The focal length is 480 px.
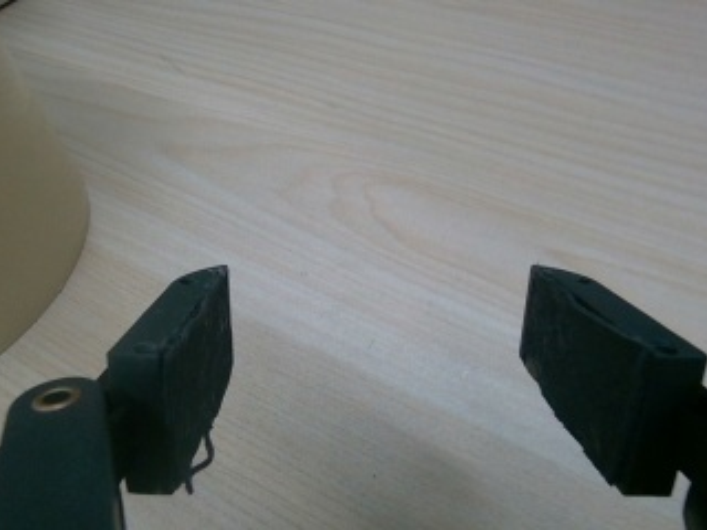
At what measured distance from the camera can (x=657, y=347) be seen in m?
0.069

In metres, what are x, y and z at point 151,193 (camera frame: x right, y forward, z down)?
(-0.079, 0.184, -0.028)

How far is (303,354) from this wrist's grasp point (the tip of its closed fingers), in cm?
4.3

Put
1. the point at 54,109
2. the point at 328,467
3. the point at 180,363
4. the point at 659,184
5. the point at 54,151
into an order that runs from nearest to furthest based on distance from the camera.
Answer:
the point at 180,363
the point at 328,467
the point at 54,151
the point at 659,184
the point at 54,109

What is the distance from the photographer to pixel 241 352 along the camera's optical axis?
145mm

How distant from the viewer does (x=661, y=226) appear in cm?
17.6

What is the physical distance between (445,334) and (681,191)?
11.6cm

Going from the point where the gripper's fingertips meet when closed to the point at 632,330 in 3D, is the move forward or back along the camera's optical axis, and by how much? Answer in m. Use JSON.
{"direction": "back", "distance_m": 0.039}

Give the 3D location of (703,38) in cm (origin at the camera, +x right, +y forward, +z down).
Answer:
(18.0, 25.3, -11.7)

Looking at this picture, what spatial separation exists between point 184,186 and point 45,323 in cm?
7.0

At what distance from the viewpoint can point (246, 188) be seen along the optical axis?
0.611ft

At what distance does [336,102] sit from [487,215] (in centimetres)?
9.0

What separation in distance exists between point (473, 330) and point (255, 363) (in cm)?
6.8

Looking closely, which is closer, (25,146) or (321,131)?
(25,146)

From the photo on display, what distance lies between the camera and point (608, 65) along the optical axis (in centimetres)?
23.8

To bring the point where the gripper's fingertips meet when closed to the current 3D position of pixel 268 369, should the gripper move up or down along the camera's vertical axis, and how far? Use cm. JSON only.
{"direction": "down", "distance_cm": 2.5}

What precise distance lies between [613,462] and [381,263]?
10.1 cm

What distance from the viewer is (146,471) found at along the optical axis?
6.8 centimetres

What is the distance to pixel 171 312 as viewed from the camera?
7.6cm

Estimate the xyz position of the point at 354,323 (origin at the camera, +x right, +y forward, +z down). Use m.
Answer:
(0.000, 0.151, 0.018)

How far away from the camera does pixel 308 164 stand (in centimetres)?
19.5

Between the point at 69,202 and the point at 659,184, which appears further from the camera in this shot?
the point at 659,184

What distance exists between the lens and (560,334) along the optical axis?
88 mm

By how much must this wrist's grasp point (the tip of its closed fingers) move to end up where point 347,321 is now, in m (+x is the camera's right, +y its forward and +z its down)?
(-0.006, 0.039, 0.011)

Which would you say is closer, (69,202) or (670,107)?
(69,202)

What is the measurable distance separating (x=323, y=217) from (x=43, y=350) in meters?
0.101

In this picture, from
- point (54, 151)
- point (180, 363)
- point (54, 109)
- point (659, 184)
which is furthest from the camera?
point (54, 109)
